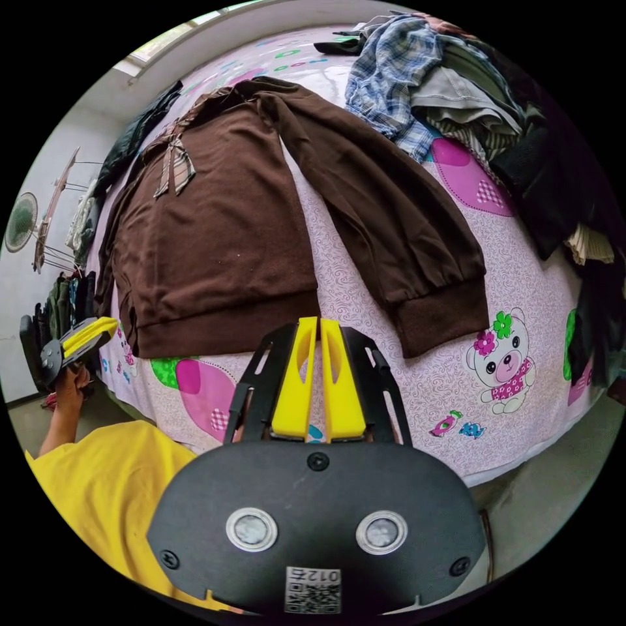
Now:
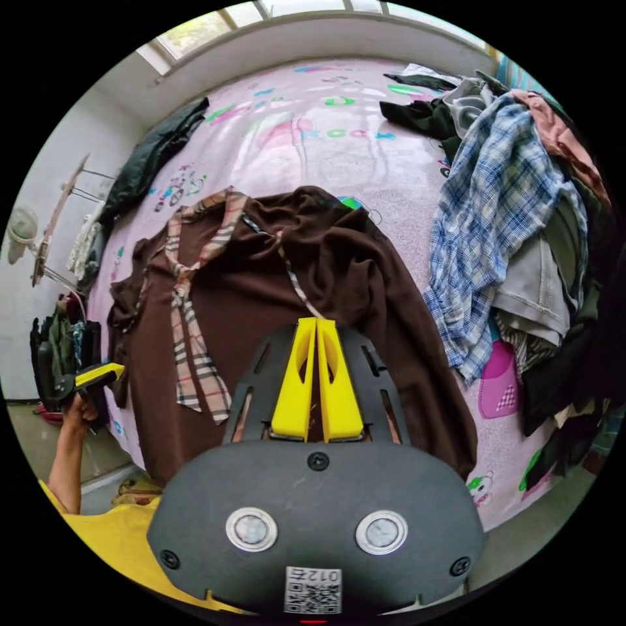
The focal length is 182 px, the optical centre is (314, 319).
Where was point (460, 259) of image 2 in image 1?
[368, 86]
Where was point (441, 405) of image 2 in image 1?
[387, 169]
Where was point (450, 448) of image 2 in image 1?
[428, 223]
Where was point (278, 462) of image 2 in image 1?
on the gripper
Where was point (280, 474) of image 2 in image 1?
on the gripper
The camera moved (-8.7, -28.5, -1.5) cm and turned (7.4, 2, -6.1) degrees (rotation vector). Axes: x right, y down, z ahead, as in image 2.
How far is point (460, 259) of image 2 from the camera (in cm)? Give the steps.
Same point in image 1: (368, 86)
Lens distortion: too large to triangulate
Estimated depth ~ 21.3 cm
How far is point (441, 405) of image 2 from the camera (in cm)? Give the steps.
Same point in image 1: (387, 169)
Lens distortion: too large to triangulate
Estimated depth ~ 21.7 cm
